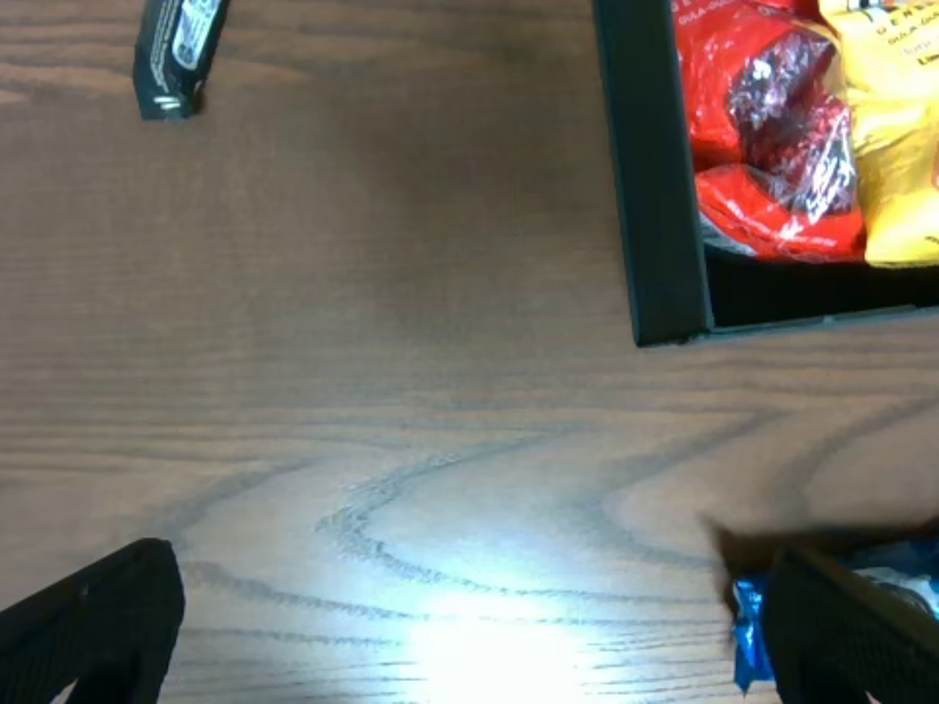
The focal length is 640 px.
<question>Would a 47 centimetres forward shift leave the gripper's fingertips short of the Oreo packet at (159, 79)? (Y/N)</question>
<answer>N.</answer>
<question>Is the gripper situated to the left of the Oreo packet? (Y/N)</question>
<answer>N.</answer>
